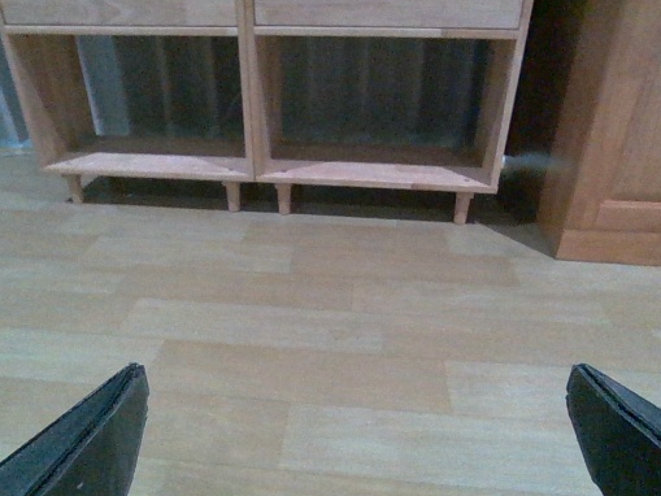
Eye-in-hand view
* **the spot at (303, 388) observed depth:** 82.0 cm.
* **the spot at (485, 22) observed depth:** 109.6 cm.
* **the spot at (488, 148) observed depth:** 130.6 cm.
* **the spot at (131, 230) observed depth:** 126.7 cm.
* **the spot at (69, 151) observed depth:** 143.0 cm.
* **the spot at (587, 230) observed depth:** 114.0 cm.
